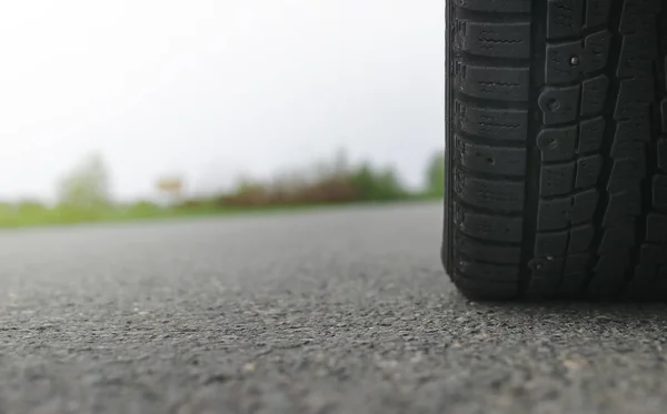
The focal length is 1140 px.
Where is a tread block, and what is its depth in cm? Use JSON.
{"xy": [491, 122], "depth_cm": 59.2}
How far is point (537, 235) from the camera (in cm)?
61.0
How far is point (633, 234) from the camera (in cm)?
61.0
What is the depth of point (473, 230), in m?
0.622
